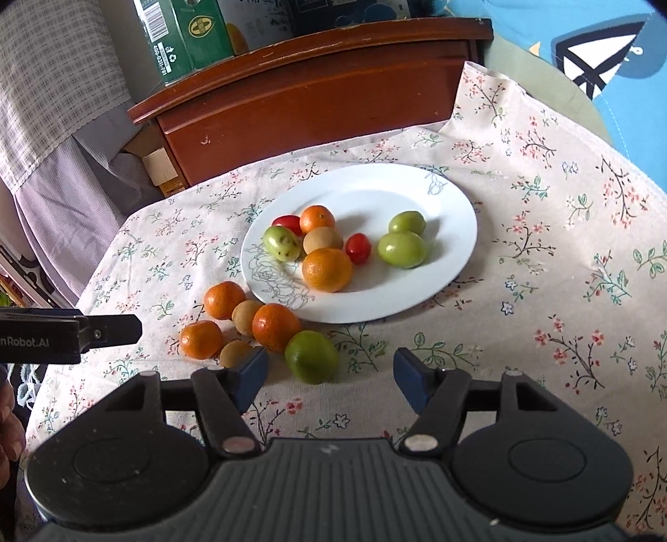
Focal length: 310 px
Question: Quick one: is the orange at pixel <325, 268> under 1 inch wide?
Answer: no

Question: Estimate the distance between the camera and the smooth green fruit at pixel <408, 221>. Answer in inches.
Answer: 9 inches

Question: Find the distance between the orange at pixel <325, 268> and the white plate at pixel <367, 194>. Answer in inches.
Answer: 5 inches

Question: For this image, determine the depth of the white plate. Answer in inches.
Answer: 12 inches

